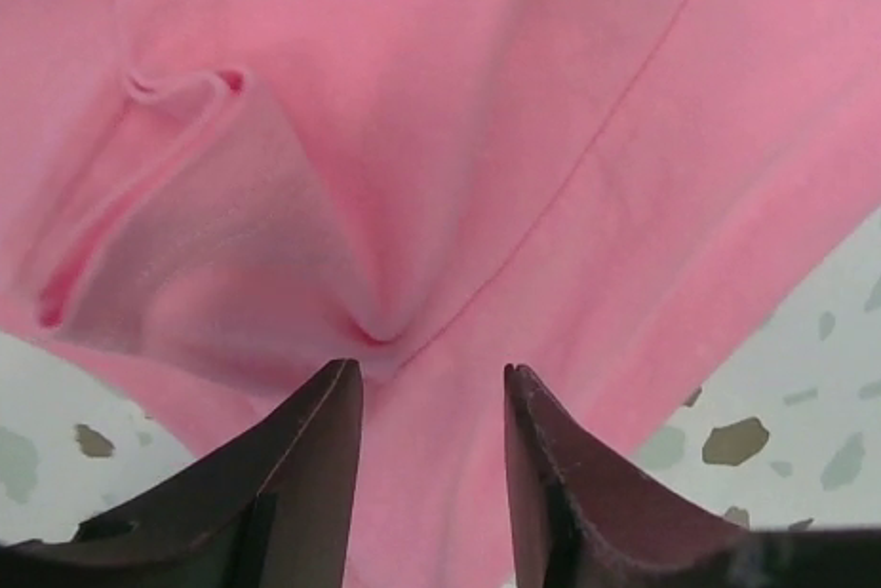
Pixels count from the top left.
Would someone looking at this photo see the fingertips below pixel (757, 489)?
No.
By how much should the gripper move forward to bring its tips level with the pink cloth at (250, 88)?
The pink cloth at (250, 88) is 2.3 inches ahead.
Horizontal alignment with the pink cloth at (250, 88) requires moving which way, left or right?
Left, that's it.
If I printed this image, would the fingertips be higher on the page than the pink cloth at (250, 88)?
No.
